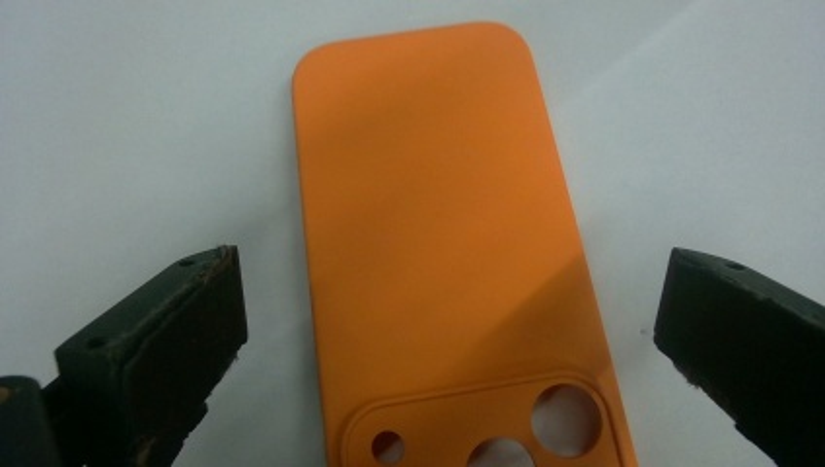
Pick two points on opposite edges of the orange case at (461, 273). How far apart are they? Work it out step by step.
True span ~ 12.0 cm
Endpoints: (437, 29), (479, 441)
Span in the image = sqrt((479 - 437)**2 + (441 - 29)**2) = 414 px
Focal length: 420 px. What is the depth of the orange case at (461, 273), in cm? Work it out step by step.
Distance from the camera = focal length * true span / span in the image = 420 * 12.0 / 414 = 12.2 cm
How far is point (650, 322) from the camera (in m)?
0.119
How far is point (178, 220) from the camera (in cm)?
12.9
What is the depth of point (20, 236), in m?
0.129
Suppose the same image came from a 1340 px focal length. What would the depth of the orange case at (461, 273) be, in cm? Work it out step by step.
Distance from the camera = focal length * true span / span in the image = 1340 * 12.0 / 414 = 38.8 cm
